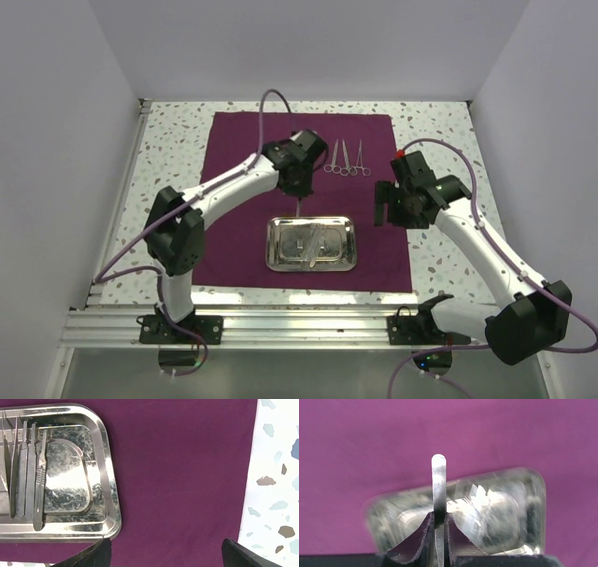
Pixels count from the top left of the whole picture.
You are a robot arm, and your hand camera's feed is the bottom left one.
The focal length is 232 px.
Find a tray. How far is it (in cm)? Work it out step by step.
Location: (102, 472)
Opposite edges: (46, 405), (48, 541)
Size in pixels = sqrt((48 - 46)^2 + (541 - 405)^2) = 136 px
Real size ≈ 16.9 cm
Distance = focal length * real size / size in pixels = 232 * 16.9 / 136 = 28.8 cm
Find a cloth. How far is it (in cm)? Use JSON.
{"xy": [181, 460], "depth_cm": 25.0}
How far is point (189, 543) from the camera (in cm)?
29.7
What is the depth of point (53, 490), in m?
0.28
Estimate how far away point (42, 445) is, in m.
0.26
